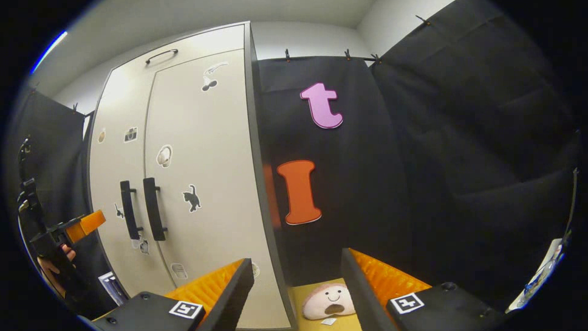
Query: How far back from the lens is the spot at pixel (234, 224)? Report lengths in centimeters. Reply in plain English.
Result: The spot at pixel (234, 224) sits about 34.0 cm away.
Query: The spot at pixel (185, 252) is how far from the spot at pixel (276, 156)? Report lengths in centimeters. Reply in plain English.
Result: My estimate is 63.1 cm.
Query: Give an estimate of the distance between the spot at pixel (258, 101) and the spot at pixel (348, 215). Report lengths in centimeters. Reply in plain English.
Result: The distance is about 70.8 cm.
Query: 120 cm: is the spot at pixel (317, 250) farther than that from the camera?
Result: nope
